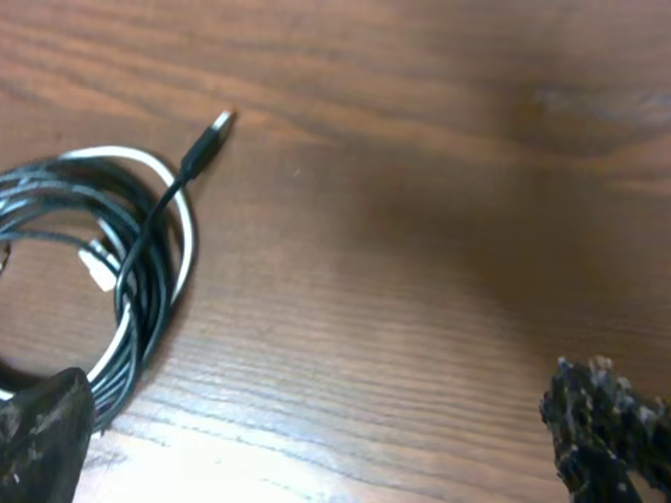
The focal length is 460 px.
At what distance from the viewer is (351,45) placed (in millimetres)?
259

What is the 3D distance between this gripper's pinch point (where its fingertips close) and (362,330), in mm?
140

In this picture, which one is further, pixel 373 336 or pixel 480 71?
pixel 480 71

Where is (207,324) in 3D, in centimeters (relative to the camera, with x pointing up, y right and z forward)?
(-3.8, -6.7, 23.4)

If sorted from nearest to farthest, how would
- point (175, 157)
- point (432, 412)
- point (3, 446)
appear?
point (3, 446)
point (432, 412)
point (175, 157)

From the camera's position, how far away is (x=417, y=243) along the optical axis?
0.788 feet

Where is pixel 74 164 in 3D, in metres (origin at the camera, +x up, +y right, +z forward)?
(0.049, -0.146, 0.245)

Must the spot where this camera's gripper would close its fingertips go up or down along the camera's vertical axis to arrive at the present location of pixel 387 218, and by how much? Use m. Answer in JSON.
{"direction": "up", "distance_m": 0.052}

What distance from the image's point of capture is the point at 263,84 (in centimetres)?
25.5

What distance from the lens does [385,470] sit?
0.730 feet

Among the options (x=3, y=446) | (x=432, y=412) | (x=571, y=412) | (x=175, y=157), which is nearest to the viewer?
(x=3, y=446)

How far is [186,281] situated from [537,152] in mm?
199

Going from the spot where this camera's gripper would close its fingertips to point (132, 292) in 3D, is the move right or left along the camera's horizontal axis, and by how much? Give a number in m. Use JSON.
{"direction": "left", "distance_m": 0.094}

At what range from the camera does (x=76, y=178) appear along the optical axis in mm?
241

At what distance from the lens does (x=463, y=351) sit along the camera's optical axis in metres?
0.231

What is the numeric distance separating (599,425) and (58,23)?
0.327 m

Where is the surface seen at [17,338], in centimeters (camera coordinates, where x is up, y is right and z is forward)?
(-4.7, -17.0, 23.2)

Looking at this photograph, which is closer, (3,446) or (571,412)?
(3,446)

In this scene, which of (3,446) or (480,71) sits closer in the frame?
(3,446)

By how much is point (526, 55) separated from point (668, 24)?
0.080 metres

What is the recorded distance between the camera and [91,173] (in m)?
0.243

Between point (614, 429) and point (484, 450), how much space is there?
163mm

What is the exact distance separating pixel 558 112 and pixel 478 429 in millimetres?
172

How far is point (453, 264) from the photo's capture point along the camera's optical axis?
9.38 inches

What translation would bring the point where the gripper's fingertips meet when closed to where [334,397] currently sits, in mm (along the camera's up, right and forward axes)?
(-39, 5, 133)

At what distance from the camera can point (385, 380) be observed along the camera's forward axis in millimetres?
229

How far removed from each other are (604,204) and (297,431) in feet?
0.645
